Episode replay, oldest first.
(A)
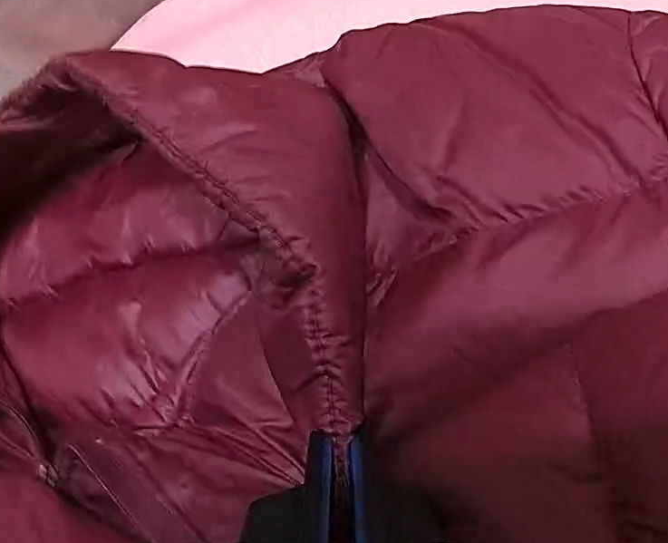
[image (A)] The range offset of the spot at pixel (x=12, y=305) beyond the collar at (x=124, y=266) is 0.03m.
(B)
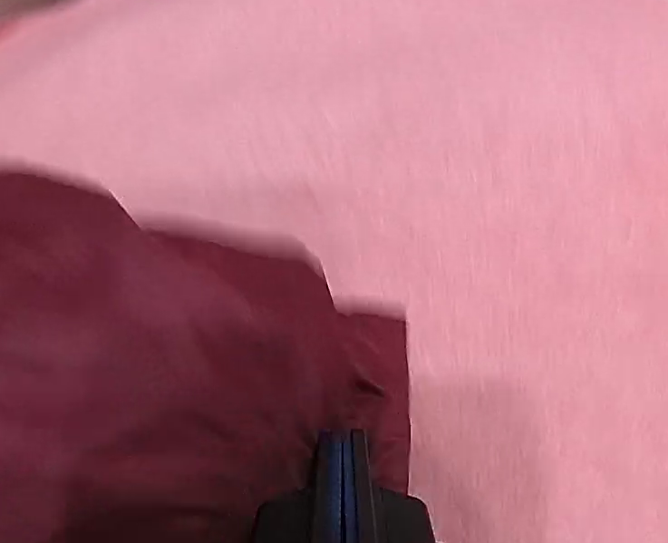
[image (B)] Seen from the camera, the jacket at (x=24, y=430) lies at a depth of 0.09m.
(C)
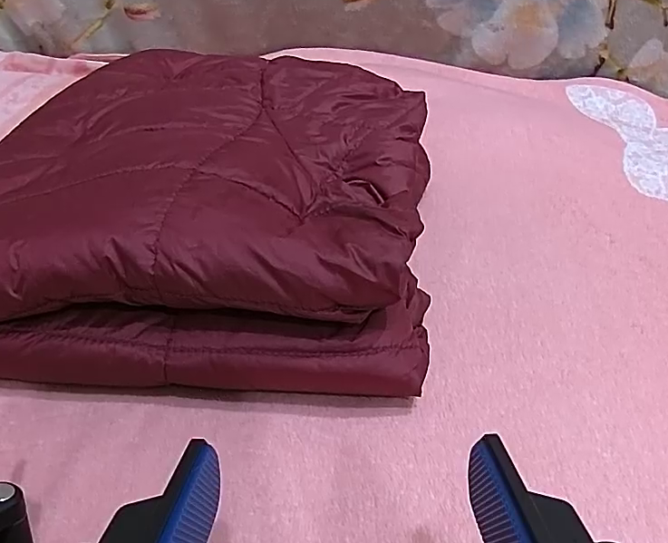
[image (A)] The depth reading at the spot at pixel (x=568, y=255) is 0.10m.
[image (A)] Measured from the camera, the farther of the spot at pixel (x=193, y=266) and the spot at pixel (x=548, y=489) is the spot at pixel (x=193, y=266).
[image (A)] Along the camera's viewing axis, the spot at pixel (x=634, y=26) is 0.11m out.
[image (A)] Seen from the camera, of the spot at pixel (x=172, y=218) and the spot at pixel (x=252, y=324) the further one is the spot at pixel (x=172, y=218).
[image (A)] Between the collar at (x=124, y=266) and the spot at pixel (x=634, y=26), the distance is 0.16m.
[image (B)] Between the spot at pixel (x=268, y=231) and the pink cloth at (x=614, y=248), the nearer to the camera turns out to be the pink cloth at (x=614, y=248).
